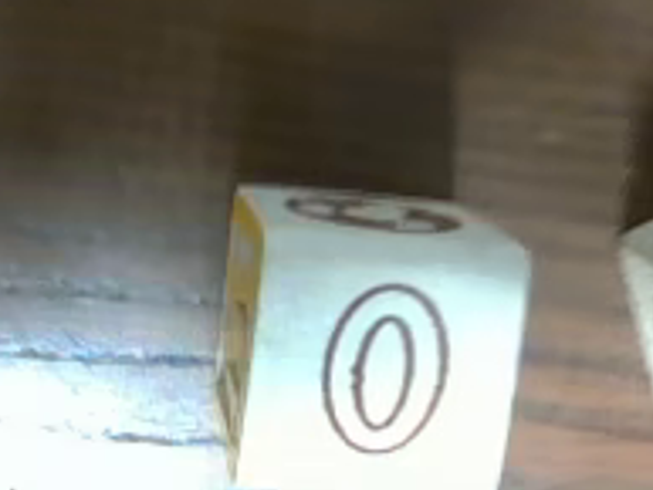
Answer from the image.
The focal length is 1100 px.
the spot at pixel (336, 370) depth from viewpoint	120 mm
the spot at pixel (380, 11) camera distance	142 mm
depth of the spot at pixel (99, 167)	139 mm
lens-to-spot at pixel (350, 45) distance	142 mm
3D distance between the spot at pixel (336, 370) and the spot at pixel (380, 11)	49 mm
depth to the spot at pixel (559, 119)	150 mm
